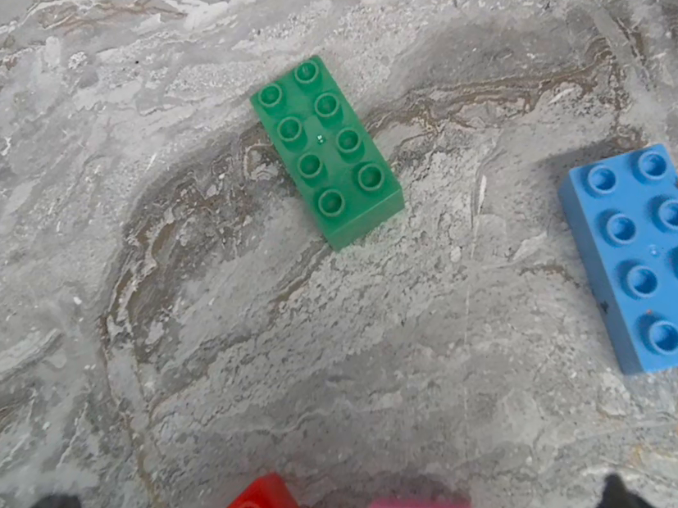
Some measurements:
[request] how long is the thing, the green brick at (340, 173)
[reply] ~6.7 cm
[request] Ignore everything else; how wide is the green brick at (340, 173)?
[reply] ~3.1 cm
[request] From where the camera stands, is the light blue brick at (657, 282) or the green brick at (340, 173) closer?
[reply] the light blue brick
